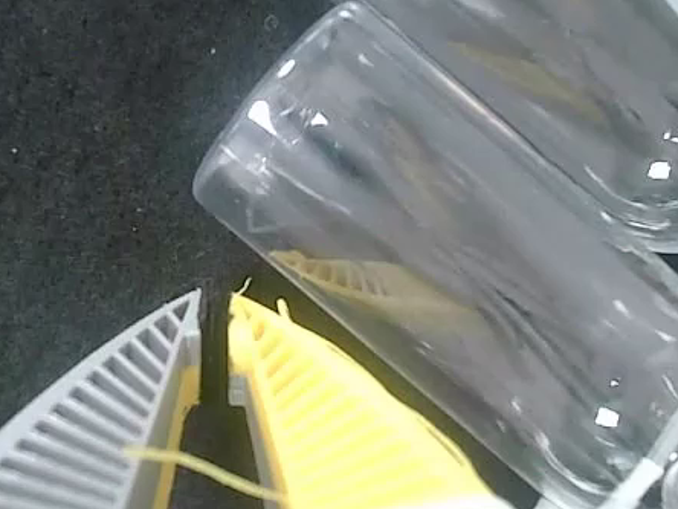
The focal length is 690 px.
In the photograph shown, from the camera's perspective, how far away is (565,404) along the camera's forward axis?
0.439 ft

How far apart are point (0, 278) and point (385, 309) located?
0.250 ft

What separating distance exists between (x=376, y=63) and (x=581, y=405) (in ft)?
0.243

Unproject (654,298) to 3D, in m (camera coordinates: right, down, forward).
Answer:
(0.058, 0.008, 0.134)

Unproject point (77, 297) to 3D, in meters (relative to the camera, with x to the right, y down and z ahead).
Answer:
(-0.052, 0.009, 0.135)

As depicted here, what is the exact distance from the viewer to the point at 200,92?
0.138 metres

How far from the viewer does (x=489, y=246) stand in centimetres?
13.3

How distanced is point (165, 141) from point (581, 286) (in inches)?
3.33

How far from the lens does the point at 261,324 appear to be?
0.123 m

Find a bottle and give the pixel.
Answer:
[484, 312]

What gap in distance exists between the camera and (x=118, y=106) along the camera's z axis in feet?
0.447

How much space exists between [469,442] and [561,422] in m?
0.018

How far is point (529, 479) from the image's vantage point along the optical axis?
138mm

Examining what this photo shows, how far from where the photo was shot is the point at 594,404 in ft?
0.435

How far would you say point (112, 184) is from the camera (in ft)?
0.446
